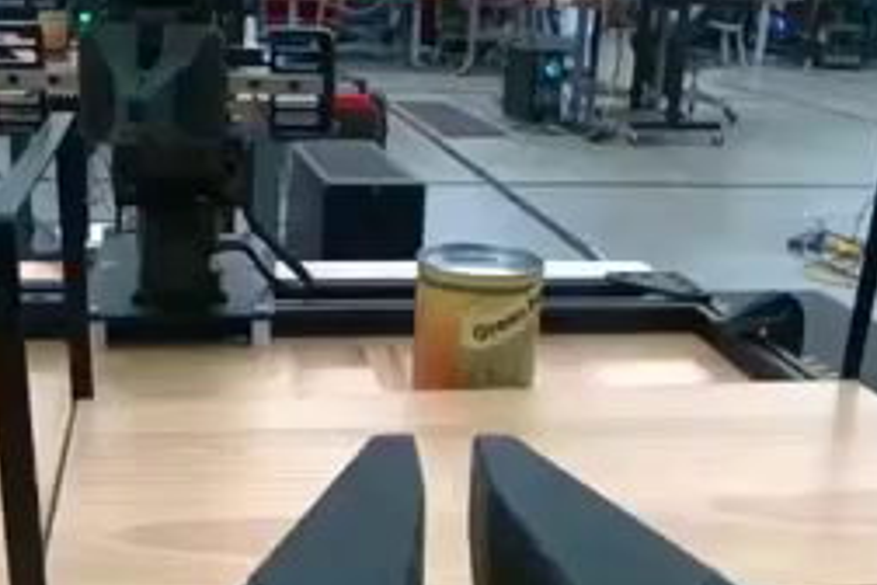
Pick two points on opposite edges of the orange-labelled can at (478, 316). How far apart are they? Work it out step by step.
Actual size ≈ 6.3 cm
Endpoints: (415, 316), (537, 316)
Apparent size = 537 - 415 = 122 px
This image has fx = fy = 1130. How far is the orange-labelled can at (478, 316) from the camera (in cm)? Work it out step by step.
Distance from the camera = focal length · actual size / apparent size = 1130 · 6.3 / 122 = 58.4 cm
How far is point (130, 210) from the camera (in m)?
0.840
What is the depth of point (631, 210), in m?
4.563
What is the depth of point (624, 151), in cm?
511.4
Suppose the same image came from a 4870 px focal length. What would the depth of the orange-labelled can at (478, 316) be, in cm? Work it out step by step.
Distance from the camera = focal length · actual size / apparent size = 4870 · 6.3 / 122 = 251.5 cm
